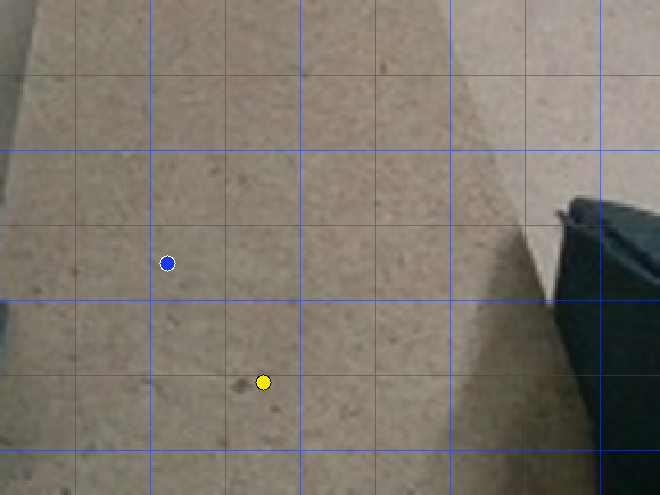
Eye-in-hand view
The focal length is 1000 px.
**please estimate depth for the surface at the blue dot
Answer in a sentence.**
It's roughly 8.5 centimetres from the lens.

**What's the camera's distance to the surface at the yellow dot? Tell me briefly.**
Around 8.0 centimetres.

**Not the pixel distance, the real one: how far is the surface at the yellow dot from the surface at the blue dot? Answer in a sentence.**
I'd say 1.4 centimetres.

